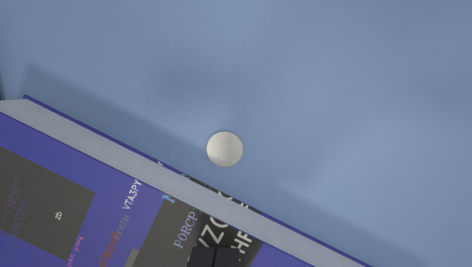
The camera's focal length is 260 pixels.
### How far left or right, up or down, and forward or back must the fingertips move to reach the coin at (225,148)?
0.2 cm to the right; 4.3 cm up; 2.7 cm forward

### Before grasping point (292,113), what lateral and vertical alignment move is needed?
3.5 cm to the right; 6.1 cm up

### how far to strafe and how far to raise or lower to aim at point (23,23)
9.6 cm to the left; 10.4 cm up

### In gripper-forward terms, how far away is point (23,23) from the tips?
3.0 cm

### how to center the jaws on point (426,119)? left or right, up or down, how much
9.7 cm to the right; 5.8 cm up

### If the end effector travels 1 cm straight along where it's pointed, does it stop short of point (292,113)?
yes

### how far is point (426,119) in front of gripper along the direction its pointing
2.6 cm

